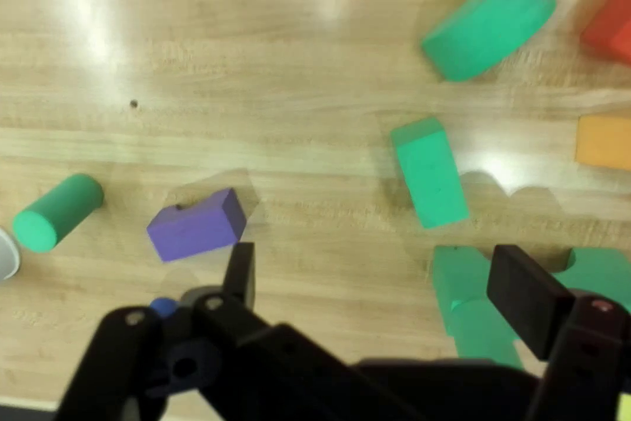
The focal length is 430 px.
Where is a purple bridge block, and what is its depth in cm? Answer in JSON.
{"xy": [193, 230], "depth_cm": 36.5}
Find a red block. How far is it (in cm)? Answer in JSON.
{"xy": [627, 33], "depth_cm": 26.1}
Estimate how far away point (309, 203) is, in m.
0.386
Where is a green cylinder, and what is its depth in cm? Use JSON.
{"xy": [49, 218], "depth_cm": 34.1}
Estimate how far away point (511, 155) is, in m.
0.346
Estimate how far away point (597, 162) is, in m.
0.327
